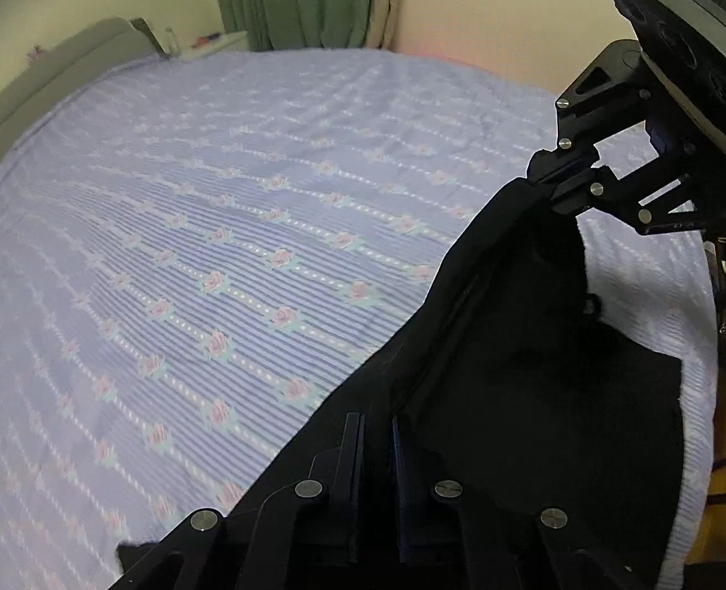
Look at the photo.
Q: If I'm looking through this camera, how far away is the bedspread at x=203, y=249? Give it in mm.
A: 338 mm
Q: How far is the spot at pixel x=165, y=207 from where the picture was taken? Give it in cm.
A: 38.8 cm
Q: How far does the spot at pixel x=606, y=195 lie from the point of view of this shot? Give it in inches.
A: 5.7 in
